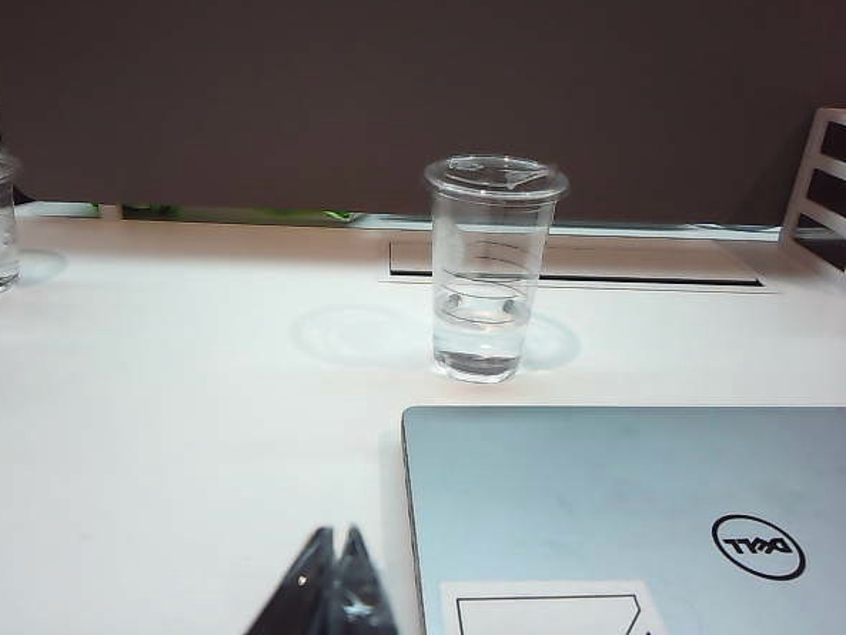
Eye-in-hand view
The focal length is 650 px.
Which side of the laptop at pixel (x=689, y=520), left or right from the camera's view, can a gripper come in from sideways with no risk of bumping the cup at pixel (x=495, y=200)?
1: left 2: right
2
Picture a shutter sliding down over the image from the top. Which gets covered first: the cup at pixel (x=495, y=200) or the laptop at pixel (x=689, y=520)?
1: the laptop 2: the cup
2
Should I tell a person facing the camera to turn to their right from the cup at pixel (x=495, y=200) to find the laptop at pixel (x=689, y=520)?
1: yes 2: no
2
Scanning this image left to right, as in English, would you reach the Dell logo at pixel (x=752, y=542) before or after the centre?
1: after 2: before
1
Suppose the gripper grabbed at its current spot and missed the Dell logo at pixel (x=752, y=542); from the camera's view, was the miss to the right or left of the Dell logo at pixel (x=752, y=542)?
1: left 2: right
1
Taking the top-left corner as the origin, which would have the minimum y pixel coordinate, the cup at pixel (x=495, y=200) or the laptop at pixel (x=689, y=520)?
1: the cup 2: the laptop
1
